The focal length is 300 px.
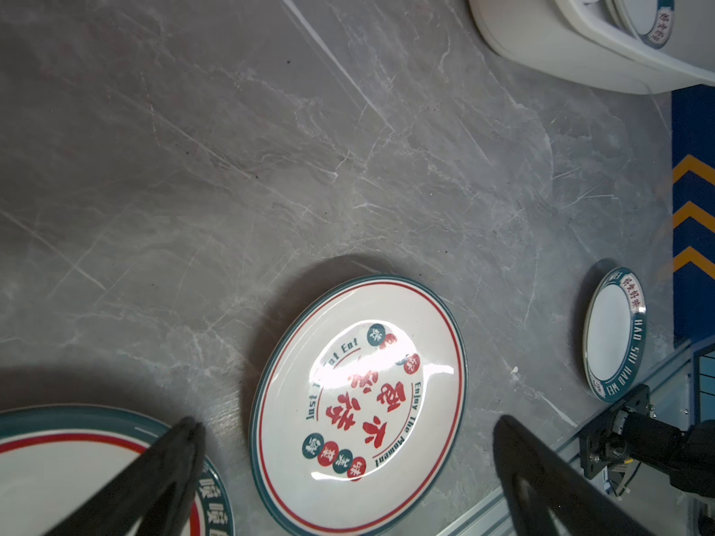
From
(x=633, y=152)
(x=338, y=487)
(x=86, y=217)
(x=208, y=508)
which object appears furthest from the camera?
(x=633, y=152)

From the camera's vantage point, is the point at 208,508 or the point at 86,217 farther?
the point at 208,508

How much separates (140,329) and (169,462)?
0.142 meters

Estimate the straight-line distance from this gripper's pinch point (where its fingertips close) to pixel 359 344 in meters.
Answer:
0.159

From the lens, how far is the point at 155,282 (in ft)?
0.606

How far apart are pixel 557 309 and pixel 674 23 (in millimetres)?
429

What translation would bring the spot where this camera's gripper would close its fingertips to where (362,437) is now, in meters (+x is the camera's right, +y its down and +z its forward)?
(0.007, 0.086, 0.165)

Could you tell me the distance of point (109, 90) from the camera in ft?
0.551

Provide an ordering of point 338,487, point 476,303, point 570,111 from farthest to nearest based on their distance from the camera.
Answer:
point 570,111
point 476,303
point 338,487

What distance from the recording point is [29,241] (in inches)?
6.12

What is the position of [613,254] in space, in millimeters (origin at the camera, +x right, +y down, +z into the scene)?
(386, -20, 467)

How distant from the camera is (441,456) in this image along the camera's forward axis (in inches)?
11.28

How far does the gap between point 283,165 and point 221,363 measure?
140 millimetres

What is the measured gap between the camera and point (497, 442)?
10.0cm

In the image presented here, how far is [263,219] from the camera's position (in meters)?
0.215

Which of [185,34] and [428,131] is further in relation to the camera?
[428,131]

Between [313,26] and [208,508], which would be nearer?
[208,508]

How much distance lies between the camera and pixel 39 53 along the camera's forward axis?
6.02 inches

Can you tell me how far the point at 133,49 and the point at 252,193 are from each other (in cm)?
10.1

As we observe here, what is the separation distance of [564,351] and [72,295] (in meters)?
0.513

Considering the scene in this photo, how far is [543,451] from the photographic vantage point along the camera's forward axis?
0.080m

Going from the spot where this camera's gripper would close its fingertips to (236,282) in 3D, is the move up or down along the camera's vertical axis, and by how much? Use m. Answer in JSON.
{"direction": "up", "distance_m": 0.040}

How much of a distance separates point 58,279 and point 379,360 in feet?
0.731

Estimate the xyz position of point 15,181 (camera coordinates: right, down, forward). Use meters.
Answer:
(-0.180, -0.043, 0.151)

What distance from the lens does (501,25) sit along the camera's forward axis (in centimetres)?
27.8

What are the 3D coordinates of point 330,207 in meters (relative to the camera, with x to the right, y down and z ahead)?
(-0.022, -0.046, 0.240)

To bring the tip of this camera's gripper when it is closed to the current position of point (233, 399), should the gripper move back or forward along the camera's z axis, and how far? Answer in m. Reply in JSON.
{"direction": "forward", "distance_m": 0.117}
